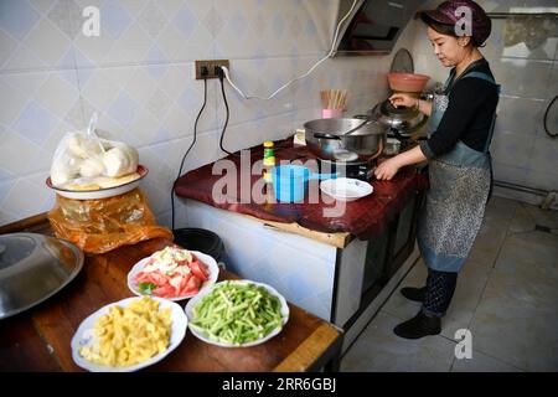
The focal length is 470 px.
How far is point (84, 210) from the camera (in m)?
1.390
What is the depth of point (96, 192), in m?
1.352
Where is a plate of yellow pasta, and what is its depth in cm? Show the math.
Location: (129, 335)
Edges: (72, 352), (185, 316)
Size in pixels = sqrt((185 - 72)**2 + (352 - 316)**2) = 119 px
True size ~ 27.5 cm
Distance = focal length * true size / size in pixels = 470 * 27.5 / 119 = 108.6 cm
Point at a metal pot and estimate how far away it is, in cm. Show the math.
Location: (344, 144)
Edges: (306, 137), (385, 140)
Size in pixels = sqrt((385 - 306)**2 + (140 - 137)**2) = 79 px
True size ~ 31.1 cm
Distance = focal length * true size / size in pixels = 470 * 31.1 / 79 = 185.0 cm
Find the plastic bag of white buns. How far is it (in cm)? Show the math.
Location: (92, 163)
Edges: (52, 163), (137, 163)
Size in pixels = 137 - 52 = 85 px
True size ~ 25.3 cm
Distance = focal length * true size / size in pixels = 470 * 25.3 / 85 = 139.9 cm
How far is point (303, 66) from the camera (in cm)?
240.2
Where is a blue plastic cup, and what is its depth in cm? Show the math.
Location: (293, 181)
Edges: (273, 186), (336, 174)
Size in pixels = sqrt((336 - 273)**2 + (186 - 174)**2) = 64 px
True size ~ 22.8 cm
Distance = focal length * true size / size in pixels = 470 * 22.8 / 64 = 167.4 cm
